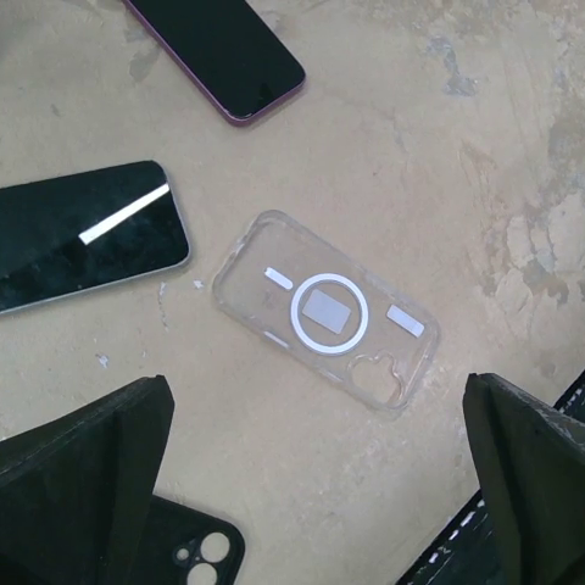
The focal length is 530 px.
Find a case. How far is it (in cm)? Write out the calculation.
Position in the image: (326, 311)
Edge pixels: (234, 248), (422, 377)
Apparent size = sqrt((422 - 234)^2 + (377 - 248)^2) = 228 px
Actual size: about 15.6 cm
Depth = focal length * actual size / apparent size = 530 * 15.6 / 228 = 36.3 cm
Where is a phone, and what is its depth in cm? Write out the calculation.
Position in the image: (6, 249)
Edge pixels: (25, 184), (55, 298)
Apparent size = sqrt((55 - 25)^2 + (298 - 184)^2) = 118 px
Actual size: about 6.9 cm
Depth = focal length * actual size / apparent size = 530 * 6.9 / 118 = 31.0 cm
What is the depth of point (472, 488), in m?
0.37
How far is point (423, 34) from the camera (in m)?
0.43
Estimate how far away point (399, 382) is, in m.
0.36
